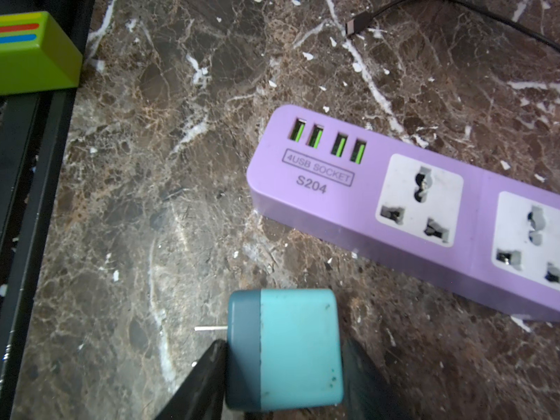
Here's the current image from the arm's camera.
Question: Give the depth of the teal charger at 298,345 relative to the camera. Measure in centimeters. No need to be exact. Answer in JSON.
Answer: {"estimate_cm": 9}

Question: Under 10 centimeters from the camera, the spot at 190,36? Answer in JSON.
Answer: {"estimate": false}

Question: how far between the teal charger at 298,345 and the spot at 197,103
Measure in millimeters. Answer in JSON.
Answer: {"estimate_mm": 149}

